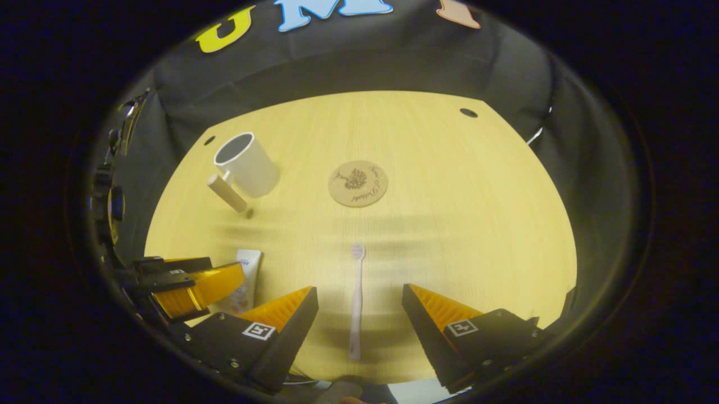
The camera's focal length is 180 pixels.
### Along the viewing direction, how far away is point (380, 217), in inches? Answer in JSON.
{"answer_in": 9}

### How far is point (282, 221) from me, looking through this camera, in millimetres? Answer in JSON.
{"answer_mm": 250}

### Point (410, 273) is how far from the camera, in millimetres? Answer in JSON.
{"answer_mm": 194}

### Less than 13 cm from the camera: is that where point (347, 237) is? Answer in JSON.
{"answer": false}

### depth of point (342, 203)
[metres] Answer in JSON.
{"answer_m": 0.25}

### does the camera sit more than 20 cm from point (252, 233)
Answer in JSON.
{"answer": true}

